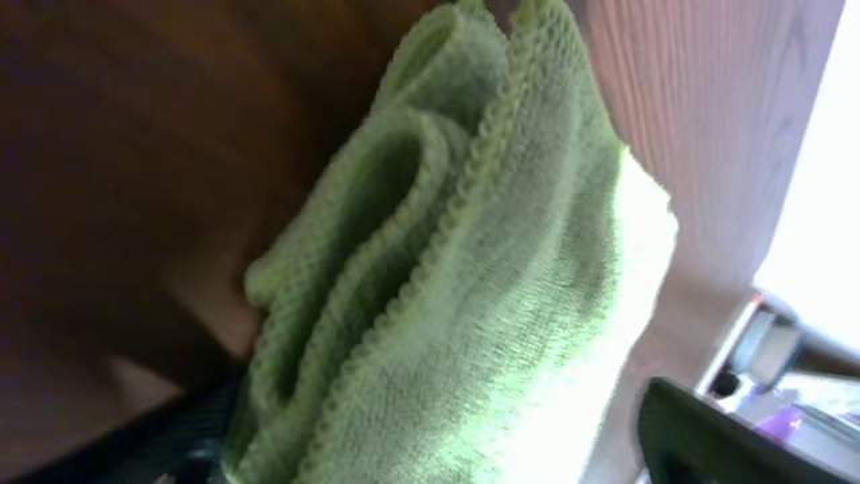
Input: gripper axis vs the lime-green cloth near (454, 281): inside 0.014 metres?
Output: nope
